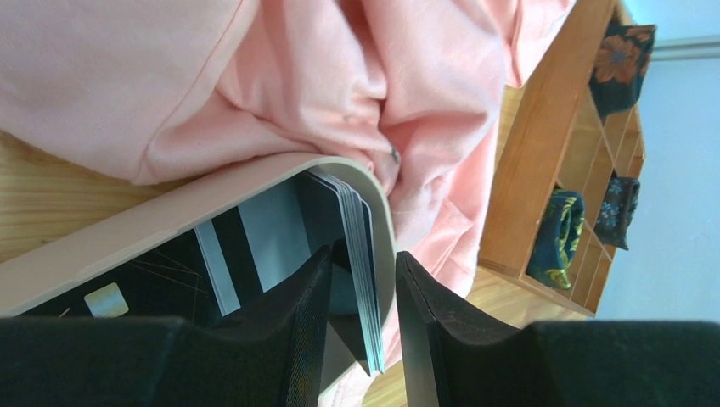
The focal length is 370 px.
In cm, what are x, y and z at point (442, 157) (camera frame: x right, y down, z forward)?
(3.5, -2.3, 16.7)

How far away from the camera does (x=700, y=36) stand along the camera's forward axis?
61.4cm

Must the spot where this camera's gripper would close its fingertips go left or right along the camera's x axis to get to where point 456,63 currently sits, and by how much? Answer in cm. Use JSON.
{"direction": "right", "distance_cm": 3.9}

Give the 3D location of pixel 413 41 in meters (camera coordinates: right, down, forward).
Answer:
(0.018, -0.066, 0.144)

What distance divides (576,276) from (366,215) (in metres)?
0.361

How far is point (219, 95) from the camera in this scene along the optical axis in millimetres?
136

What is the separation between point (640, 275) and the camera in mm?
697

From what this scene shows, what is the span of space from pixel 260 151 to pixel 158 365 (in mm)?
113

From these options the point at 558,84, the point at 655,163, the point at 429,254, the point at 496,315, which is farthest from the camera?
the point at 655,163

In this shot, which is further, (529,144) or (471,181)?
(529,144)

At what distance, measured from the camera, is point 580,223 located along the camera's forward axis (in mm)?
336

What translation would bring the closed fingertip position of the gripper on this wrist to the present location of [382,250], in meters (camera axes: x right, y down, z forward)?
(0.008, 0.000, 0.011)

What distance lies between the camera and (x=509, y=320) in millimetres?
423

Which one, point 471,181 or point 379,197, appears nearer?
point 379,197

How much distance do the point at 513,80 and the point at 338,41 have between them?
0.203m

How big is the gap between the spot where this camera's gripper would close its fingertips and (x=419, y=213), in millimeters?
39

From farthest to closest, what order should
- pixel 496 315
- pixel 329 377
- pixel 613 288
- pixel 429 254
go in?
1. pixel 613 288
2. pixel 496 315
3. pixel 429 254
4. pixel 329 377

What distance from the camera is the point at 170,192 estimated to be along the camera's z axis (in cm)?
13.1

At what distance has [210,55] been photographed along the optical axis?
0.115 meters

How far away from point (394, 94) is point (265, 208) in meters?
0.073

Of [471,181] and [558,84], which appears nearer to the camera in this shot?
[471,181]

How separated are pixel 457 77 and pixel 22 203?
6.31 inches

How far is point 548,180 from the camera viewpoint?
292 millimetres

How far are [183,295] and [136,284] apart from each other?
17 millimetres

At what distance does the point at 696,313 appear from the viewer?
64.3 cm

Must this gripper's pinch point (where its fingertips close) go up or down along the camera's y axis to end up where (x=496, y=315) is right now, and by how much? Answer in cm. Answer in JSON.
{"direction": "down", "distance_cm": 9.8}

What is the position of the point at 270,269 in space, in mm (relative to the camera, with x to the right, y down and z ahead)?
(-42, 27, 160)
